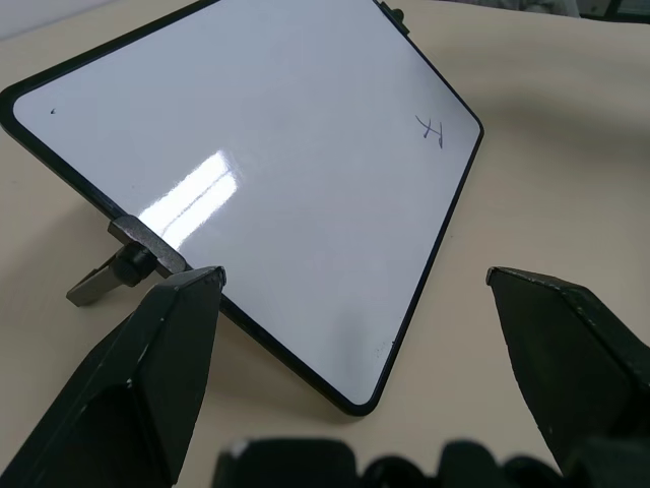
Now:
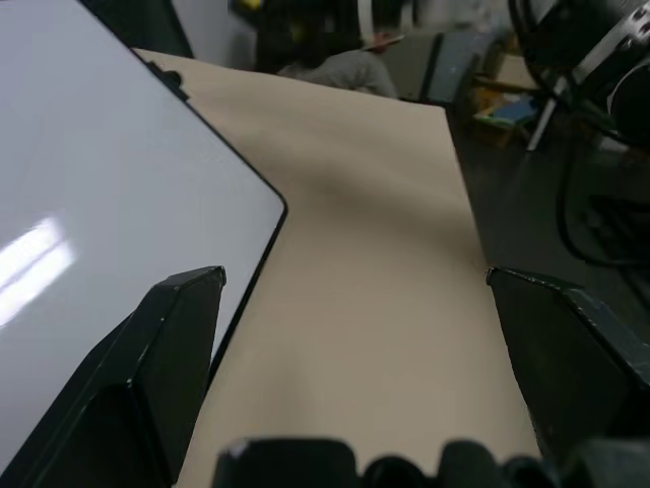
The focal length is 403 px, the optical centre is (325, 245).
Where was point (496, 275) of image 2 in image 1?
on the gripper
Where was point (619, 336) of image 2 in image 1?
on the gripper
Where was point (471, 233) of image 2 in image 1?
out of view
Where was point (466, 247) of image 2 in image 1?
out of view
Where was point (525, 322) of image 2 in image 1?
on the gripper
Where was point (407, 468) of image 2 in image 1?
on the gripper
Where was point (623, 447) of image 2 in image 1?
on the gripper
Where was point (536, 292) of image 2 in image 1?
on the gripper
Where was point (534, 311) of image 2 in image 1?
on the gripper
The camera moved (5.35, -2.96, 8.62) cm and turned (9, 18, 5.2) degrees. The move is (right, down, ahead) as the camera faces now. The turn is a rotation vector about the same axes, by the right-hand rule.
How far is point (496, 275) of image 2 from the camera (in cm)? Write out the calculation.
Match in image 1: it moves with the camera, so can't triangulate
Estimated depth ≈ 10.3 cm
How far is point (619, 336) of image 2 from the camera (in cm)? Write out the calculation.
Match in image 1: it moves with the camera, so can't triangulate
Estimated depth ≈ 6.5 cm
